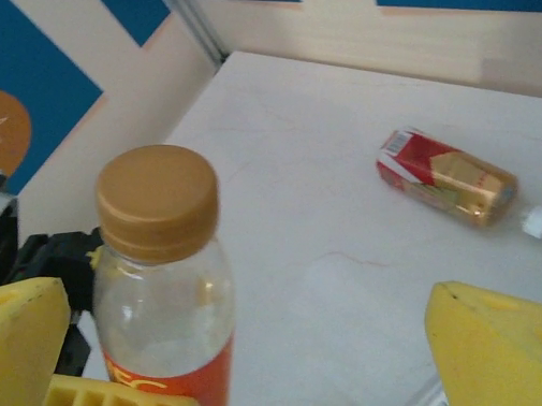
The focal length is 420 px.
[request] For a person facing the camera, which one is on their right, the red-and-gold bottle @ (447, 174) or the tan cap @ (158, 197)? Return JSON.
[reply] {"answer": "the tan cap"}
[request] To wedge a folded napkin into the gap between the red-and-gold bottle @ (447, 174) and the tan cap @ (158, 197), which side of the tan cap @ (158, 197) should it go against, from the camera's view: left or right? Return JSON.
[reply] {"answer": "right"}
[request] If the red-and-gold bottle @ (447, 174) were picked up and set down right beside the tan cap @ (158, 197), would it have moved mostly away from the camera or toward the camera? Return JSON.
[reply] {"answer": "toward the camera"}
